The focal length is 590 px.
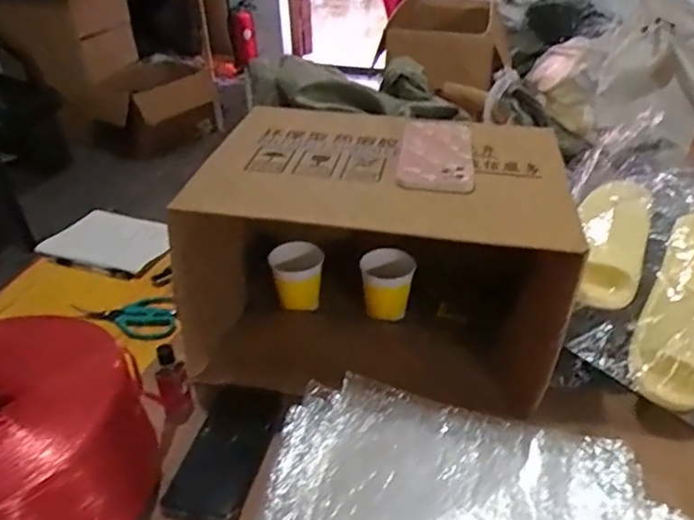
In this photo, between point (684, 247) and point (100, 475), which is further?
point (684, 247)

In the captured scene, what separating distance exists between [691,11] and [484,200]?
2.24 meters

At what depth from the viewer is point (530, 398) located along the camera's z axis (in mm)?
633

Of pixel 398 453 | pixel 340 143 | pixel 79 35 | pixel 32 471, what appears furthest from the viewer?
pixel 79 35

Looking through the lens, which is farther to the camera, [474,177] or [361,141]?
[361,141]

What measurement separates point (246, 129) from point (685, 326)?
569 millimetres

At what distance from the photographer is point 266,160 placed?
0.67 m

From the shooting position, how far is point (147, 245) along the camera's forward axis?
1.16 metres

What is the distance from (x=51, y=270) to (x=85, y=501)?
497mm

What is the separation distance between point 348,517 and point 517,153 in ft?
1.47

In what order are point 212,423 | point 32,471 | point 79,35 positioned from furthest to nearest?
point 79,35 > point 212,423 > point 32,471

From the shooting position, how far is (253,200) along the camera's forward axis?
2.127 feet

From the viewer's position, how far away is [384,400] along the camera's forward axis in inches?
24.16

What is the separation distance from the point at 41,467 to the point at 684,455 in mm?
640

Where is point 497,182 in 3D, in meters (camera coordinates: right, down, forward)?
(0.164, -0.085, 0.634)

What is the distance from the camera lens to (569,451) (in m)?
0.59

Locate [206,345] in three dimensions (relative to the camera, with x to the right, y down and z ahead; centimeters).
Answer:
(-17.4, 10.5, 73.6)

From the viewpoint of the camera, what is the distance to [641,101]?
8.451ft

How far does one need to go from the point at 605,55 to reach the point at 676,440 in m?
2.25

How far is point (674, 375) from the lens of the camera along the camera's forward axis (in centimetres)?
63.8

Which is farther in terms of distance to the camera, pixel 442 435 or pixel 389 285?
pixel 389 285

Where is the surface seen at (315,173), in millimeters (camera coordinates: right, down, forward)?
(-35, -96, 654)

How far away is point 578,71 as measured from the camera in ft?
8.32
